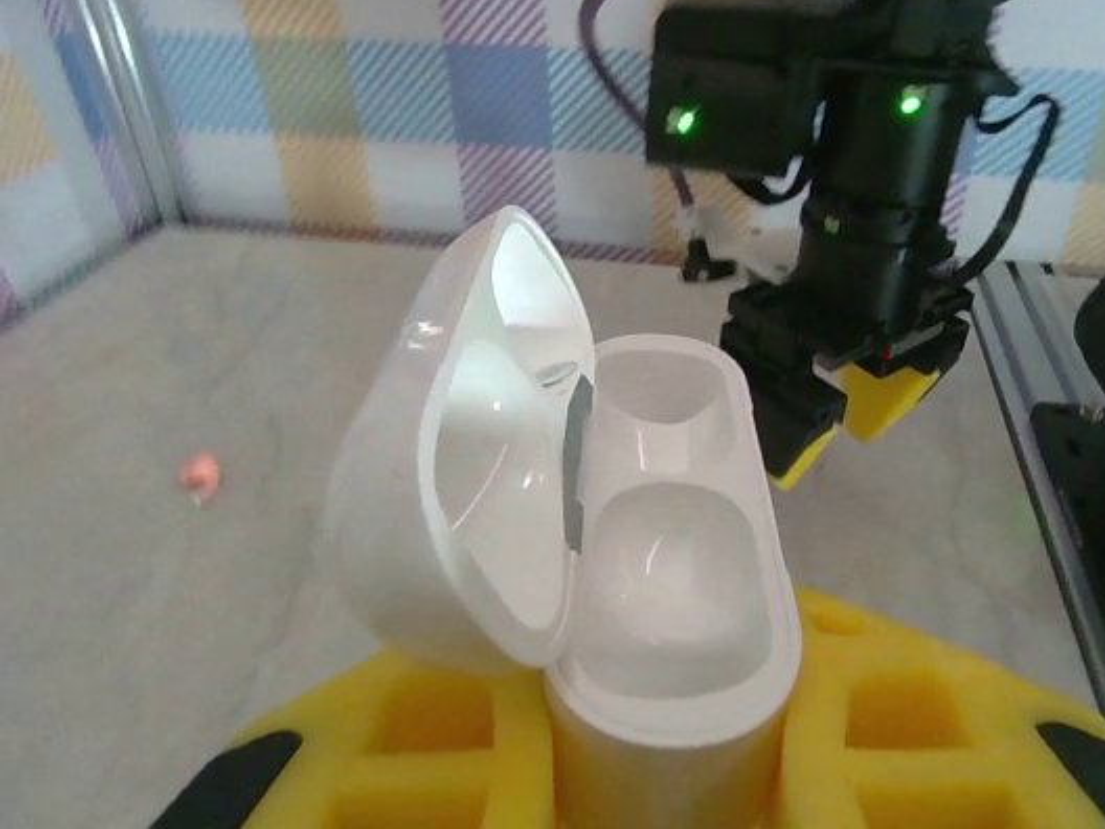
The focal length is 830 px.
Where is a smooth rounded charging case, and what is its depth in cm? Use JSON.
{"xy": [551, 503], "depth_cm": 7.4}
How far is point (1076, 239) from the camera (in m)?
0.69
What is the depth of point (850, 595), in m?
0.40
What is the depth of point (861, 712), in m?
0.07
